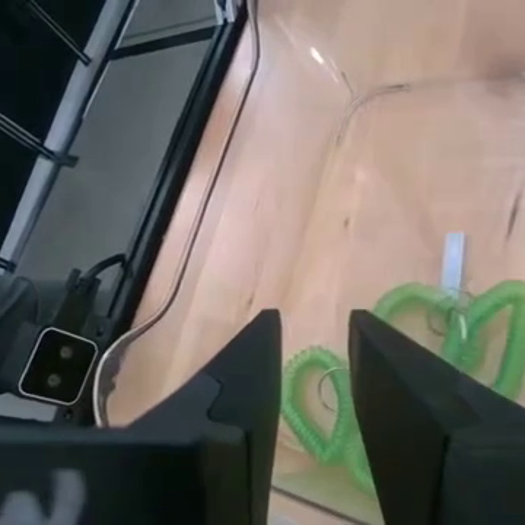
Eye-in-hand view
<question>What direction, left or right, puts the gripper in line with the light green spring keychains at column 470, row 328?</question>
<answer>right</answer>
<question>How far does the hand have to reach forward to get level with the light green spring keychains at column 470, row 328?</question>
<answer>3.9 in</answer>
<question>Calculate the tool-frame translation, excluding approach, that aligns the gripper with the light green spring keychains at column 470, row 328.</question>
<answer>right 3.3 in, then down 2.0 in</answer>
